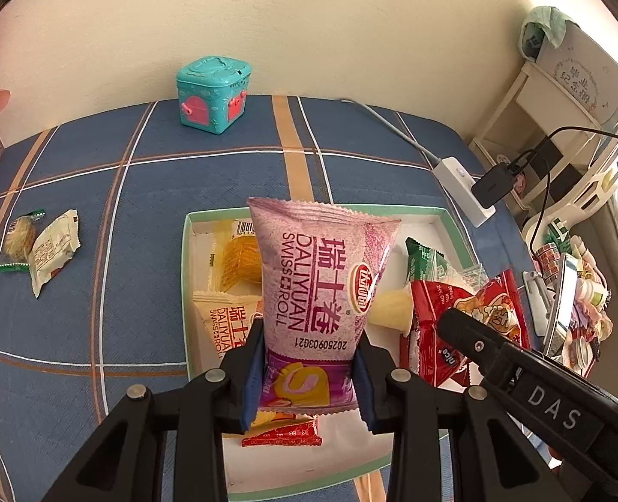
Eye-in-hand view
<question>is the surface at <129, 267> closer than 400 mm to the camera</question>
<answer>Yes</answer>
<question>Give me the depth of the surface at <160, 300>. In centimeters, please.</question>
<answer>Around 19.3 cm.</answer>
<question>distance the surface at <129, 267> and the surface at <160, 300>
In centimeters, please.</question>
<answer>My estimate is 4.6 cm.</answer>
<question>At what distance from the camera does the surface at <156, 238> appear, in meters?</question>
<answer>Its depth is about 0.215 m.</answer>
